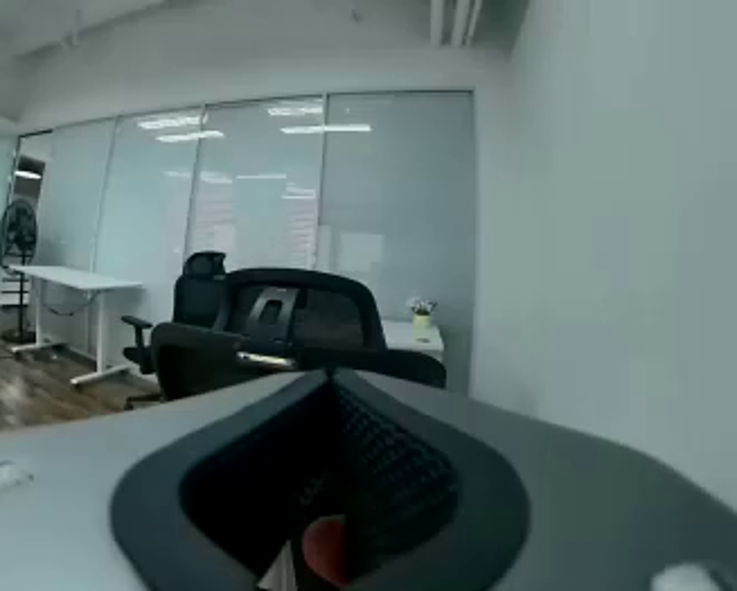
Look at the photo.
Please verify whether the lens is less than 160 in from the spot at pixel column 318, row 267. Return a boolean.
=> true
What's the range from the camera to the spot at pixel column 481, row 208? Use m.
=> Depth: 2.108 m.
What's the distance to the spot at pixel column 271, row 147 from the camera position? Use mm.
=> That's 2276 mm.
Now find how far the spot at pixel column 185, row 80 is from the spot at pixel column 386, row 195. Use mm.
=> About 2061 mm.
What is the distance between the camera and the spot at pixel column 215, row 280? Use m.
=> Its depth is about 1.985 m.
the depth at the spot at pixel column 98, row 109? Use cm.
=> The spot at pixel column 98, row 109 sits about 246.2 cm away.
